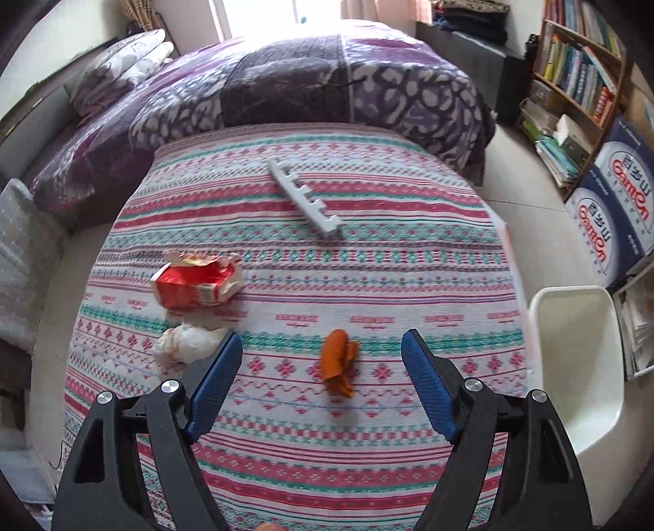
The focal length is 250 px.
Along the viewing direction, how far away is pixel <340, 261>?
about 10 in
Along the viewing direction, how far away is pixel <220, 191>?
about 13 in
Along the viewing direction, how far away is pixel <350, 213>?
about 11 in
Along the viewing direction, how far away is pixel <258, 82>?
about 15 in
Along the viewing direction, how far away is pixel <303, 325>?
about 9 in
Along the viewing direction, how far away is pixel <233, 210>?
about 12 in
